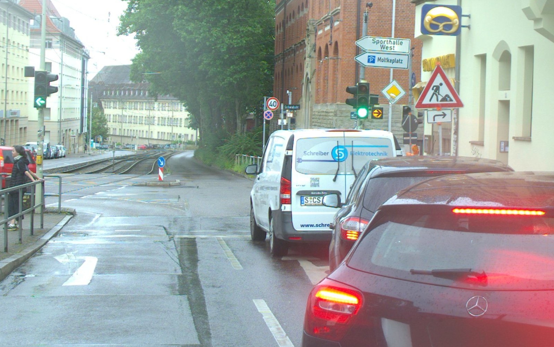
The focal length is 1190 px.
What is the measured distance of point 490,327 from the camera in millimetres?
4399

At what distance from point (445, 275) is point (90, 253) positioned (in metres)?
13.7

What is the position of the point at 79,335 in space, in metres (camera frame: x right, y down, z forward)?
(-1.62, 1.32, 9.75)

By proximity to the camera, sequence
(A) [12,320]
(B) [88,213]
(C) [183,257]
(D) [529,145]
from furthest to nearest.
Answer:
1. (B) [88,213]
2. (D) [529,145]
3. (C) [183,257]
4. (A) [12,320]

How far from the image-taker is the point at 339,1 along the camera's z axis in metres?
60.1

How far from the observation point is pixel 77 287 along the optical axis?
44.4 ft

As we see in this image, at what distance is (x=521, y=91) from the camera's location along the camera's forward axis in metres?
23.7

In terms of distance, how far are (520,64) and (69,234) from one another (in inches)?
391

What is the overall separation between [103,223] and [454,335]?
20.5 metres

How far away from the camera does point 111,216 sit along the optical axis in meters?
26.9

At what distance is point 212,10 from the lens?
250 ft

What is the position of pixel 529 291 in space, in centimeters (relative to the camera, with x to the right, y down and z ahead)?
(92, 43, 436)

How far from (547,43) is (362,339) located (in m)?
18.1

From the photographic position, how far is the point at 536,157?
22.3m

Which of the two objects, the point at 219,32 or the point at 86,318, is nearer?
the point at 86,318

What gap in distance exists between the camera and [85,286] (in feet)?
44.1

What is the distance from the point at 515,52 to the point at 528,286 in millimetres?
20610

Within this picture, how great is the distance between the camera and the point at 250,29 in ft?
251

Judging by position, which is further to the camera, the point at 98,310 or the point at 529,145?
the point at 529,145

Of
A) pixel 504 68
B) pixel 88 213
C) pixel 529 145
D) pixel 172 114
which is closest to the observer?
pixel 529 145

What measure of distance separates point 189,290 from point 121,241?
7142 millimetres

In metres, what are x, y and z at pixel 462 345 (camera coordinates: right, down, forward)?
(0.68, 0.63, 4.42)

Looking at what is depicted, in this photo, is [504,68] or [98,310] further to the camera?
[504,68]
